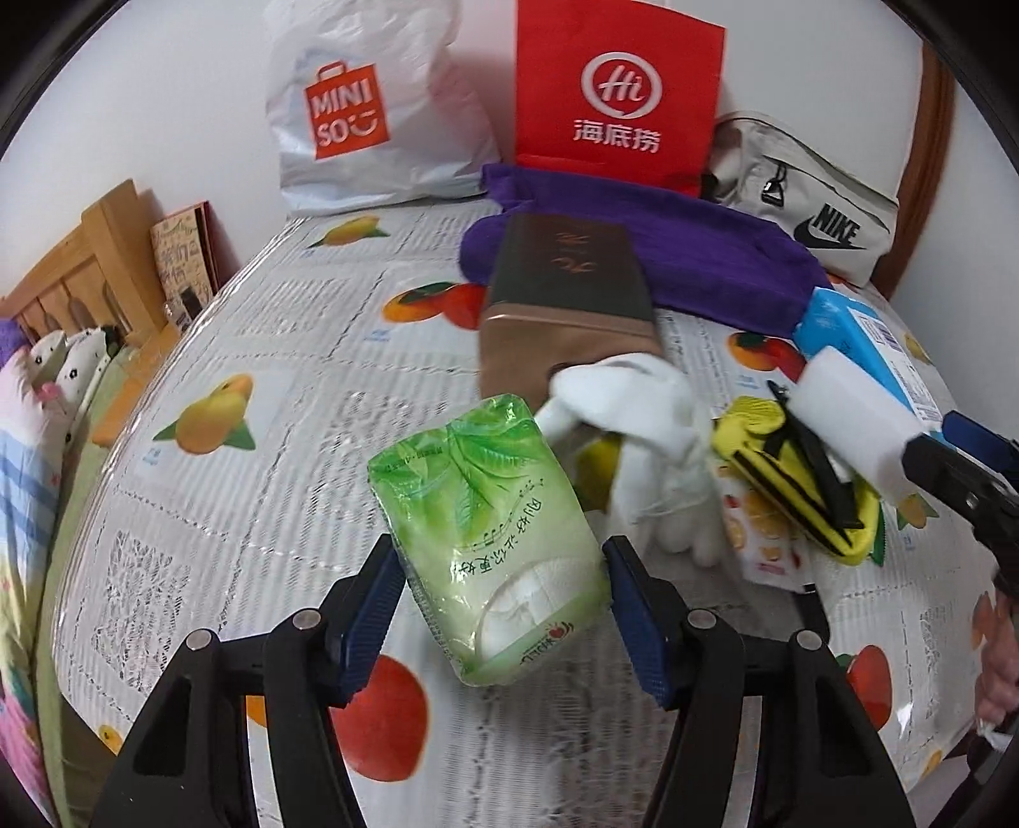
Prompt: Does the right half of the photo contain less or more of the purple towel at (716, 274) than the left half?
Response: more

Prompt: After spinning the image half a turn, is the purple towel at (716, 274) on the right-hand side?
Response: no

